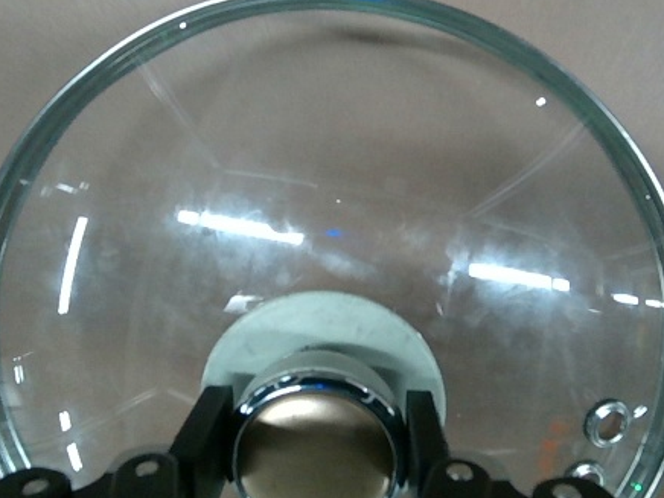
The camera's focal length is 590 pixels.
> What distance separates the spot at x=346, y=215 from the camera? A rough figure will do.
approximately 24 cm
> For this image, determine the depth of the lid seen at x=319, y=181. A rough figure will do.
approximately 24 cm
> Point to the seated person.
I don't see the seated person anywhere in the frame.
